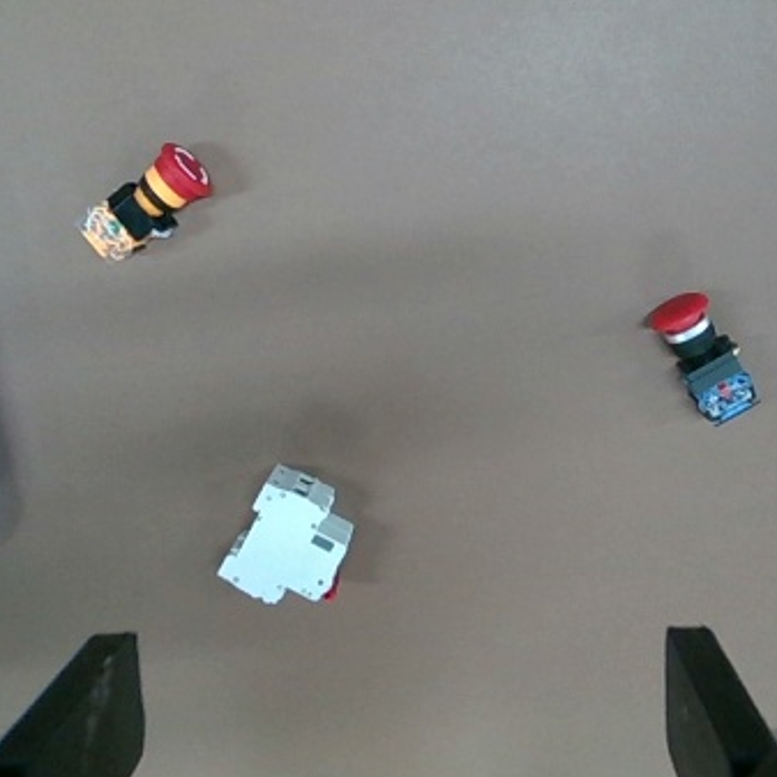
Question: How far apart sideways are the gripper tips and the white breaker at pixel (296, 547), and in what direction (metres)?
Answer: left by 0.091 metres

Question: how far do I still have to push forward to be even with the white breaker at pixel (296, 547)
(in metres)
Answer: 0.392 metres

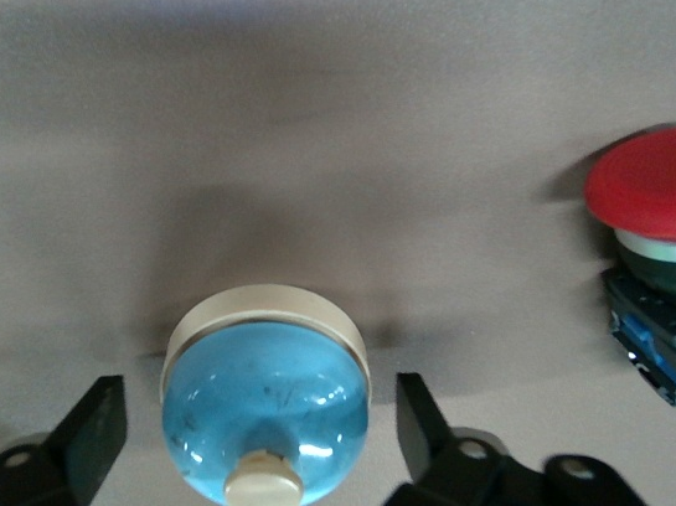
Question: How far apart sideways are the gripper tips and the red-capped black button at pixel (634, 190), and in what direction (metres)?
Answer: right by 0.088 metres

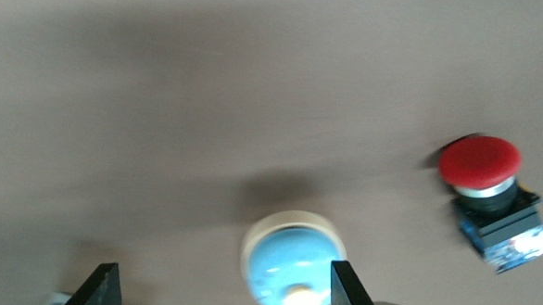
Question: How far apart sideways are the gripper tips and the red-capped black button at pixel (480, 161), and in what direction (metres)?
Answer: right by 0.132 metres

